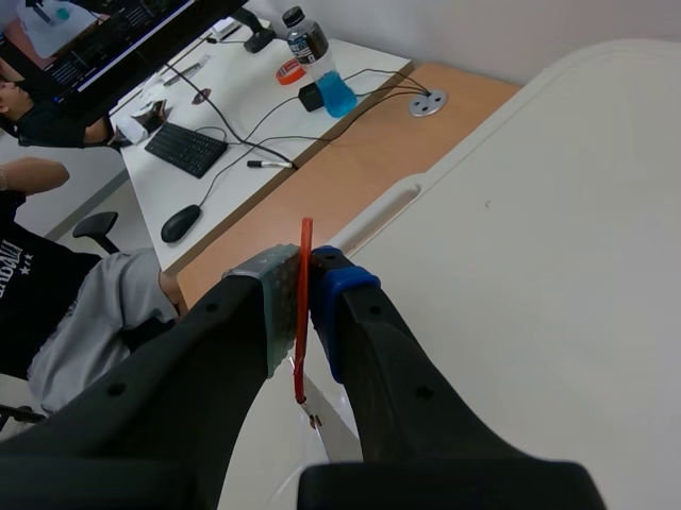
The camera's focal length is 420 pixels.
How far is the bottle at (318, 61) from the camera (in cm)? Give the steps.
Actual size ≈ 5.6 cm
Edges: (305, 68), (330, 55)
Size in the image = √((330 − 305)² + (68 − 55)²) = 28 px
Depth = focal length × actual size ÷ size in the image = 420 × 5.6 ÷ 28 = 84.0 cm
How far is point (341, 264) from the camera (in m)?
0.113
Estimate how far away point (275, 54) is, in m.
1.260
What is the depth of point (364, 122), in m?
0.863
